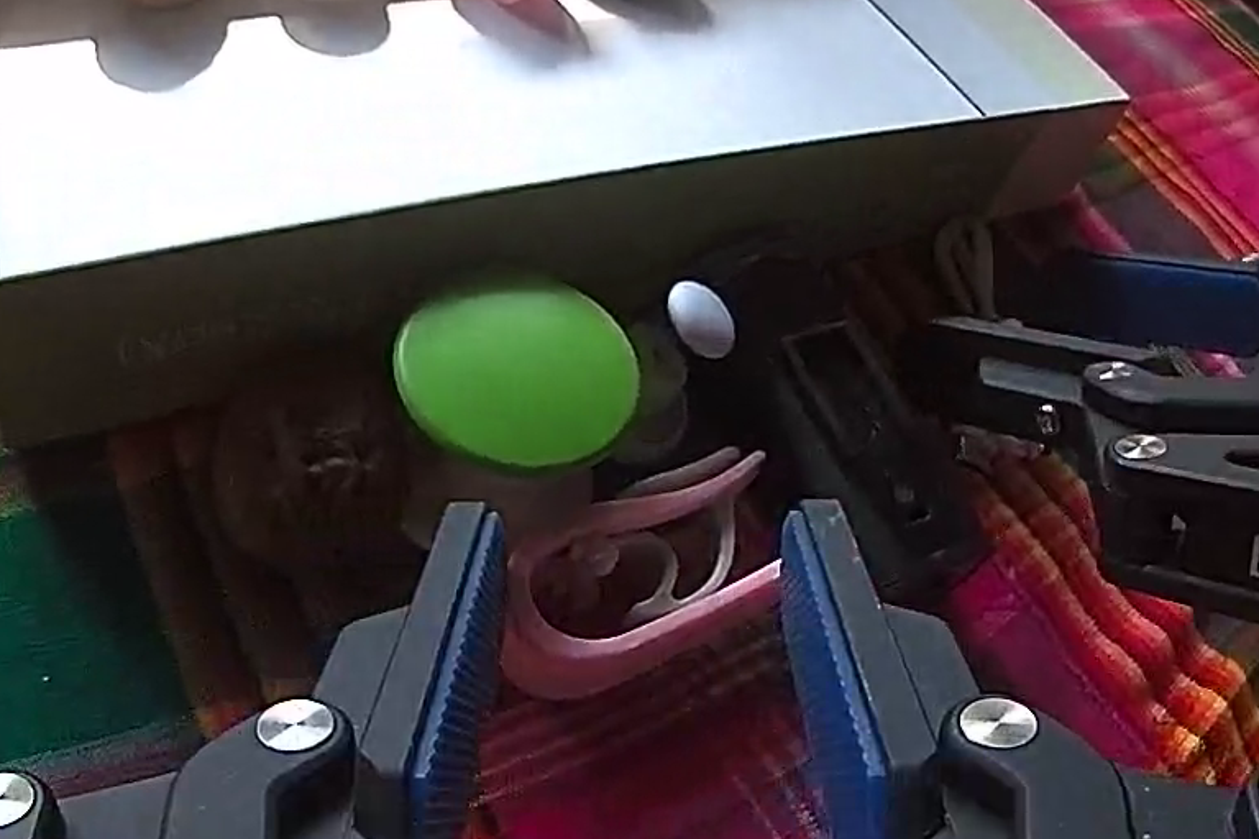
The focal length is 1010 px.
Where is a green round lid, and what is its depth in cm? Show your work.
Position in the image: (514, 373)
Edge pixels: (396, 388), (640, 368)
Size in pixels = sqrt((640 - 396)^2 + (388 - 368)^2) = 245 px
True size ≈ 3.3 cm
Depth = focal length * true size / size in pixels = 1010 * 3.3 / 245 = 13.6 cm
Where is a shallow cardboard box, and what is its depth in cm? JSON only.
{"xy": [478, 209], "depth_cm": 14.2}
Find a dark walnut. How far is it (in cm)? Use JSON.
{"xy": [314, 472], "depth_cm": 12.3}
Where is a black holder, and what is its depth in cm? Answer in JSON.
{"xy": [872, 455], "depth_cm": 15.1}
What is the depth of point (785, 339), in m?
0.161
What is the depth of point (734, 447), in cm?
15.9
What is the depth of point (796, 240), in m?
0.186
